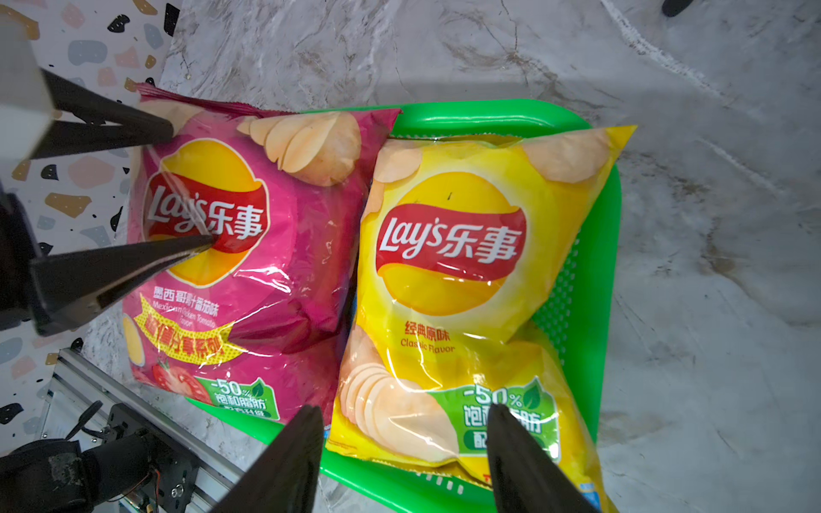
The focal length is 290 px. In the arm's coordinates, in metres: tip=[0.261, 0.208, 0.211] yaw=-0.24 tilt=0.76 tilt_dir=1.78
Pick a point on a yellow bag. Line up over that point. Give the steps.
Yellow bag: at (477, 210)
Spot straight below the gripper: (446, 385)
Offset right in the image ≈ 0.020 m
Offset up in the image ≈ 0.080 m
Image right, in the arm's axes = (cos(yaw), sin(yaw)) = (cos(-0.24), sin(-0.24)) = (0.971, -0.238)
Image up, in the arm's axes = (-sin(yaw), cos(yaw)) = (0.238, 0.971)
Move = offset right × image right + offset up × image up = 0.020 × (0.971, -0.238) + 0.080 × (0.238, 0.971) = (0.038, 0.073) m
New position = tip + move = (0.261, 0.208) + (0.038, 0.073) = (0.299, 0.281) m
Length of the move = √(0.038² + 0.073²) = 0.082 m
Lined up before moving (within 0.02 m)? 0.082 ≥ 0.02, so no
